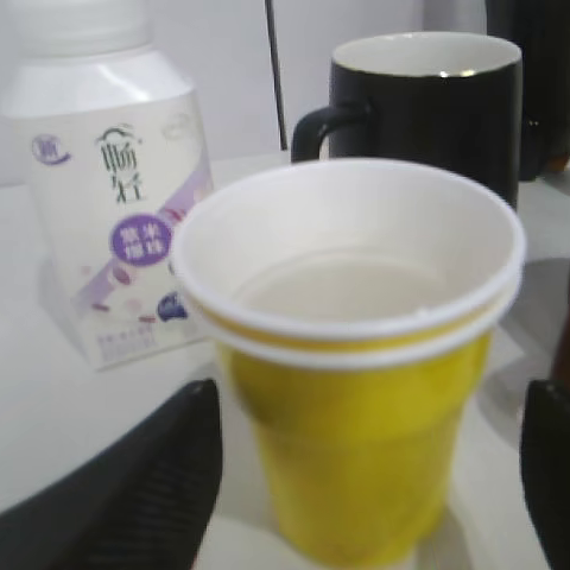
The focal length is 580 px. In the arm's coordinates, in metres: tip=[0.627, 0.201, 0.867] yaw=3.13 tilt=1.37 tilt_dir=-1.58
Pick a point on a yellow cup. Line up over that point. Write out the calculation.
Yellow cup: pixel (355, 393)
Where the gripper would land: (372, 523)
Offset right in the image ≈ -0.001 m
Offset up in the image ≈ -0.012 m (measured parallel to the ground, though from here the point appears above the landing spot)
Image right, in the arm's axes = (cos(yaw), sin(yaw)) = (cos(3.13), sin(3.13)) = (-1.000, 0.012)
Image up, in the arm's axes = (-sin(yaw), cos(yaw)) = (-0.012, -1.000)
Move = offset right × image right + offset up × image up = -0.001 × (-1.000, 0.012) + (-0.012) × (-0.012, -1.000) = (0.001, 0.012) m
Target = tip + move = (0.627, 0.201) + (0.001, 0.012) = (0.628, 0.213) m
Length of the move = √(0.001² + 0.012²) = 0.012 m
Already lined up (within 0.02 m)? 0.012 < 0.02, so yes
